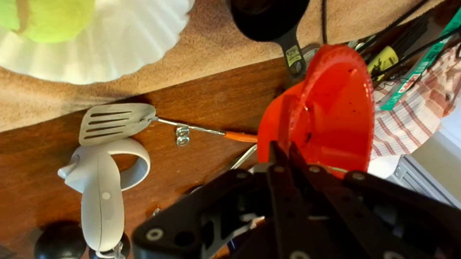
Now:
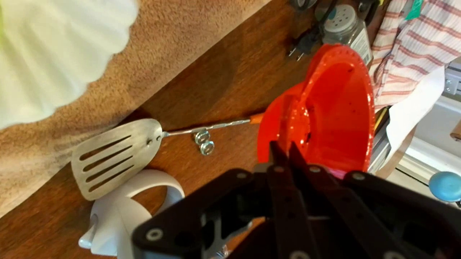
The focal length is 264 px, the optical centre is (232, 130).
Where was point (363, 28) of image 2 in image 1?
hidden
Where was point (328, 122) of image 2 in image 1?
moved
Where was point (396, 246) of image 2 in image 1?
on the gripper
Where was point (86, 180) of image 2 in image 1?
[86, 131]
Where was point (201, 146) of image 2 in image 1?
[179, 138]
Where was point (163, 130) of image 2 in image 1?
[156, 115]
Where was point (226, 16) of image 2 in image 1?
[238, 57]
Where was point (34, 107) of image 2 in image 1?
[80, 76]
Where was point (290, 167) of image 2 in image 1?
on the gripper
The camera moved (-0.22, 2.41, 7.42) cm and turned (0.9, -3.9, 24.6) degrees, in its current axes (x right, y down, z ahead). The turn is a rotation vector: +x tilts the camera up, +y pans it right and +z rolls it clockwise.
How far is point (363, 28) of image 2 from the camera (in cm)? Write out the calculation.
Same point in image 1: hidden, so can't triangulate
Depth ≈ 33.6 cm
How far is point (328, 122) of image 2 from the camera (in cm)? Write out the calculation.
Same point in image 1: it moved, so can't triangulate
Depth ≈ 22.7 cm
